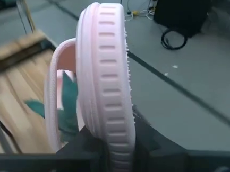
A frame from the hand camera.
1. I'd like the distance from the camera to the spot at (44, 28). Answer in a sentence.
The camera is separated from the spot at (44, 28) by 8.1 feet.
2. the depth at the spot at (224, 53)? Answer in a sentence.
From where the picture was taken, the spot at (224, 53) is about 7.6 feet away.
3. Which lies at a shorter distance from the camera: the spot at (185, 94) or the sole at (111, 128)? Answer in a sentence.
Of the spot at (185, 94) and the sole at (111, 128), the camera is closer to the sole at (111, 128).
